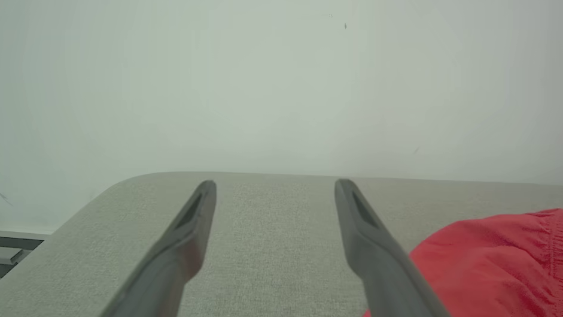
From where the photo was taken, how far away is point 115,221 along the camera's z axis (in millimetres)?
373

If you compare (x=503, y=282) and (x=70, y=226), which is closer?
(x=503, y=282)

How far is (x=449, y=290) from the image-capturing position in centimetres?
20.5

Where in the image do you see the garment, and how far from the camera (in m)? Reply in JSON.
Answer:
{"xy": [493, 289], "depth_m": 0.196}

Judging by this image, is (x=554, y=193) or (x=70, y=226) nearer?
(x=70, y=226)

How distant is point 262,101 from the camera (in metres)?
0.624

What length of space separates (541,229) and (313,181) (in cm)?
29.0

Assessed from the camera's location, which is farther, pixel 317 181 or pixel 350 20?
pixel 350 20

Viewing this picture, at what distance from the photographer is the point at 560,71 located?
0.589 metres

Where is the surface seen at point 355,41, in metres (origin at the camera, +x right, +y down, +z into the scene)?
(0.141, -0.225, 0.584)

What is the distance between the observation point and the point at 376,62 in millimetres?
594

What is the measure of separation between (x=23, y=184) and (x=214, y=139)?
0.533 metres

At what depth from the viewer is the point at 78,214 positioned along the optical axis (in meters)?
0.400

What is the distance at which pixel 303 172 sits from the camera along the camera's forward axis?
0.673m

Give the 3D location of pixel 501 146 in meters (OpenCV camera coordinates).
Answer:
(0.478, -0.026, 0.642)

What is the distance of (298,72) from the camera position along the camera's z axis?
0.604 metres

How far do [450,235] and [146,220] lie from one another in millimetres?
349

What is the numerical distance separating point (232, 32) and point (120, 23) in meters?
0.228
